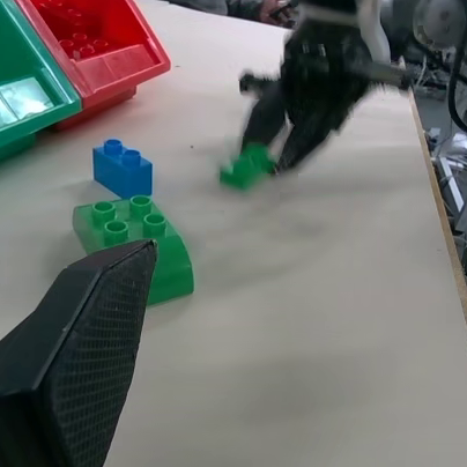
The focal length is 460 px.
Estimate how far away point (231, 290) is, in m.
0.194
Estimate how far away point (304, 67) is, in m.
0.258
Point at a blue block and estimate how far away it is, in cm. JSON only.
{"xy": [121, 170], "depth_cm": 23.6}
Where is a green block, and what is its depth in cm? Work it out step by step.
Position in the image: (252, 165)
Opposite edges: (227, 186), (269, 151)
Size in the image = √((269 - 227)² + (186 - 151)²) = 55 px
Actual size ≈ 2.9 cm
Distance from the camera = focal length × actual size / size in the image = 460 × 2.9 / 55 = 24.3 cm
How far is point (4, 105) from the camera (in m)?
0.226
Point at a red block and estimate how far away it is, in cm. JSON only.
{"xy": [90, 23], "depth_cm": 35.2}
